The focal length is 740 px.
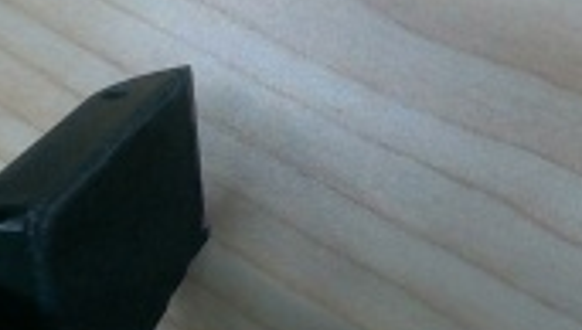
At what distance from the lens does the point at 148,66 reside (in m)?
0.124

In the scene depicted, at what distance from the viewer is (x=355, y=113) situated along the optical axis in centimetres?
11.4

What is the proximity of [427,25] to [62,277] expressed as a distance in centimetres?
7.2

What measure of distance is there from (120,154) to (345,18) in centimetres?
5.7

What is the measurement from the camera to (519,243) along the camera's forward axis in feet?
0.336

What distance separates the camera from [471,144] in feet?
0.357

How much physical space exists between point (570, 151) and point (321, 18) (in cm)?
4.5

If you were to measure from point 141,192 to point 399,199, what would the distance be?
4.2cm

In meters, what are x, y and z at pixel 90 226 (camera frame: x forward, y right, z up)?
(0.070, -0.017, -0.005)

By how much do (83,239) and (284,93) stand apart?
0.178 feet

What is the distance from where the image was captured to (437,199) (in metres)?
0.107

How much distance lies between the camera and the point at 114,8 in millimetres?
129

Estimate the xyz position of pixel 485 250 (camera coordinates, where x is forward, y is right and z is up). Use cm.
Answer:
(10.3, 2.7, -1.2)

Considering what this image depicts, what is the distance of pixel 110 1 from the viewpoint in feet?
0.425

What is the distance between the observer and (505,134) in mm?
108

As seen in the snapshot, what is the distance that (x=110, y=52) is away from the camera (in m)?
0.126

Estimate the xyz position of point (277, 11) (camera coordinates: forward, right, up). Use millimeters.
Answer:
(123, -2, 26)
